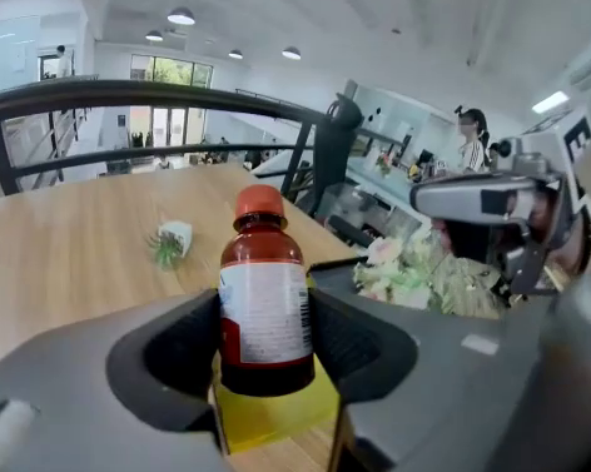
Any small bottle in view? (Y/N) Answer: Y.
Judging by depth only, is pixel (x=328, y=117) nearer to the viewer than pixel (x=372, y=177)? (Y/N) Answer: Y.
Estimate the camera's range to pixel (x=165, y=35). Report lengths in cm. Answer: 261.1 centimeters.
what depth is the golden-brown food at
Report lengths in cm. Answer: I don't see any golden-brown food in this image.
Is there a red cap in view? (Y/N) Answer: Y.
